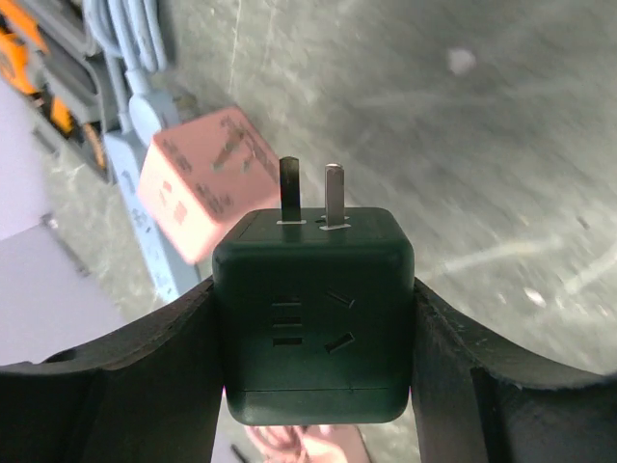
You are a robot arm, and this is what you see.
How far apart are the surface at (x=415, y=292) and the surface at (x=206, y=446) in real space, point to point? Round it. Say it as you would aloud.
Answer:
seven centimetres
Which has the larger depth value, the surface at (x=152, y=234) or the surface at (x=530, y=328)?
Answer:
the surface at (x=152, y=234)
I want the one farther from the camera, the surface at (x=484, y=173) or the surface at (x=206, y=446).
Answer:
the surface at (x=484, y=173)
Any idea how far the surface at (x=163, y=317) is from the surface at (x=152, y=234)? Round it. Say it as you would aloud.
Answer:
twenty-eight centimetres
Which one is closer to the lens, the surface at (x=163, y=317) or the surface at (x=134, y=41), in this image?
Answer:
the surface at (x=163, y=317)
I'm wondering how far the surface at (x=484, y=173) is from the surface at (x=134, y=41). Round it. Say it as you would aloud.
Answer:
twenty-one centimetres
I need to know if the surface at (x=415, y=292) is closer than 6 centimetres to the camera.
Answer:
no
